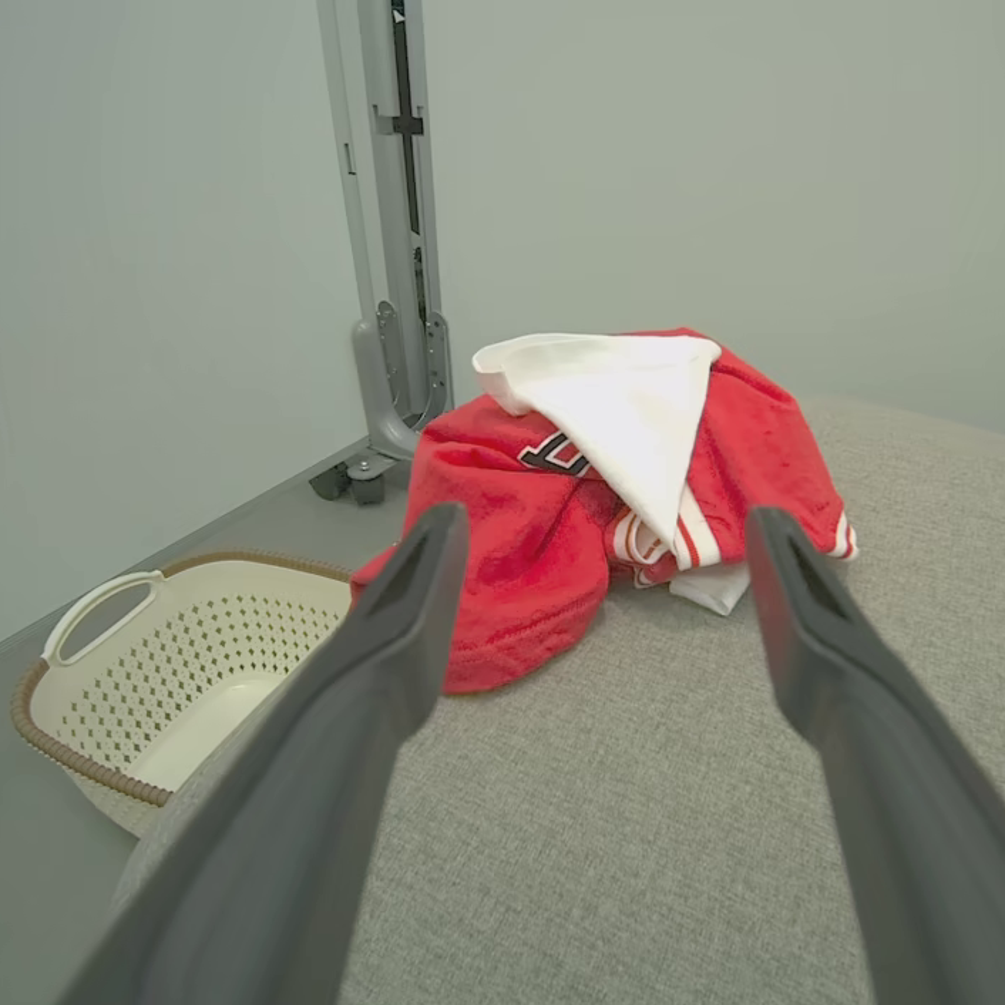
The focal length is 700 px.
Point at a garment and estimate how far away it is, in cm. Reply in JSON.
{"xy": [619, 446], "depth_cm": 29.5}
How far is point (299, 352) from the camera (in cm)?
85.8
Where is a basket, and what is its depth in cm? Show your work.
Location: (125, 706)
Opposite edges: (62, 768), (263, 553)
Size in pixels = √((263 − 62)² + (768 − 553)²) = 294 px
Actual size ≈ 24.7 cm
Distance from the camera = focal length × actual size / size in pixels = 700 × 24.7 / 294 = 58.8 cm
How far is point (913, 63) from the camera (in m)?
0.632
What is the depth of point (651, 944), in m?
0.199
